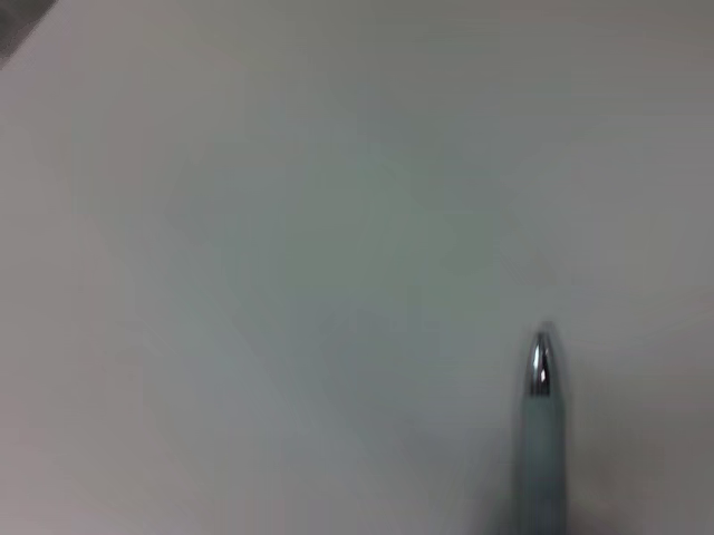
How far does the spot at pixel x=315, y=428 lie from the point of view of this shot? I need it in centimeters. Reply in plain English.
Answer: 18.1 cm, roughly.
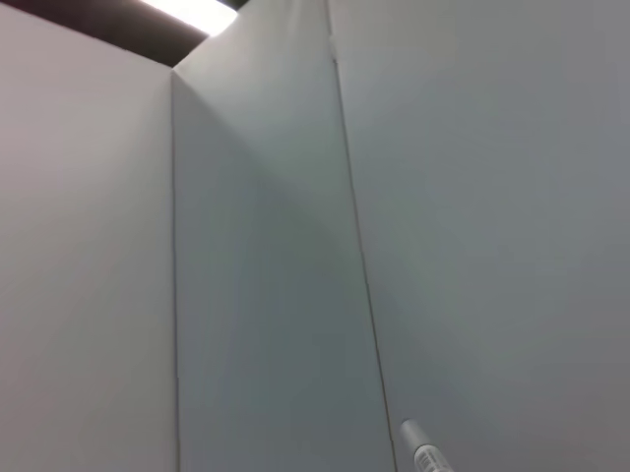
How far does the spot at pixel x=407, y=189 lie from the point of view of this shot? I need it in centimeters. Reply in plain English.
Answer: 72.8 cm, roughly.
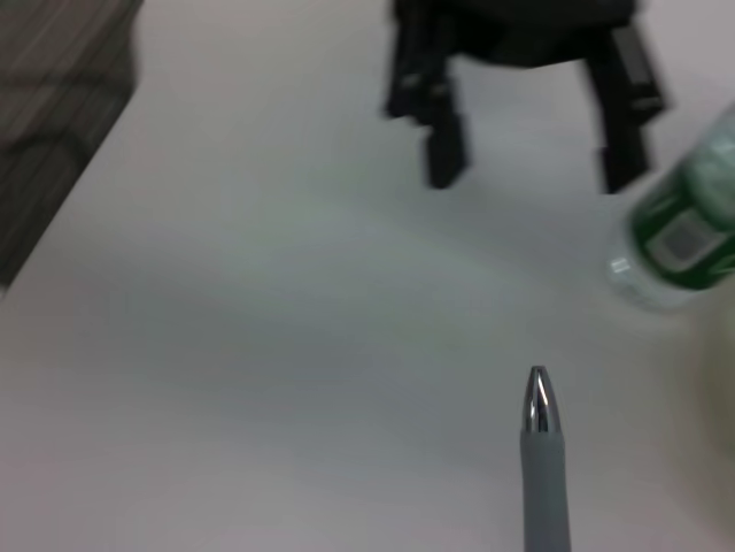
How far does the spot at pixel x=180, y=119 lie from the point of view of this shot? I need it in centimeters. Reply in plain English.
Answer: 37.0 cm, roughly.
